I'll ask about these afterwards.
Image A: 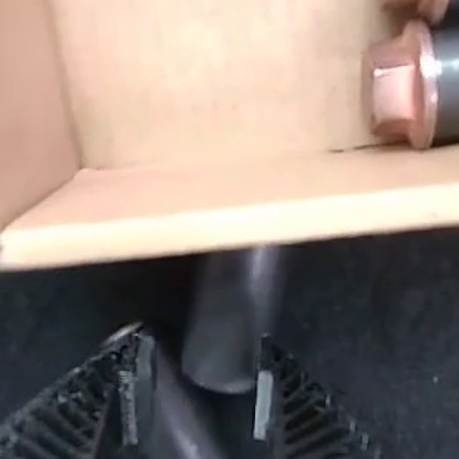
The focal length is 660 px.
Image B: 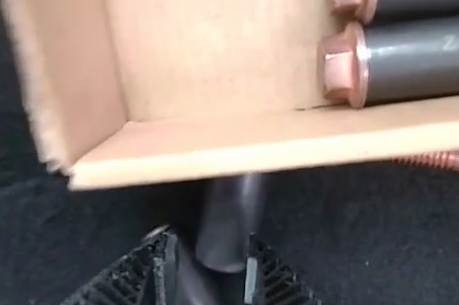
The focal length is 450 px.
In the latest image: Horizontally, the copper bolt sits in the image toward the right.
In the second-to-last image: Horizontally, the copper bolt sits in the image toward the right.
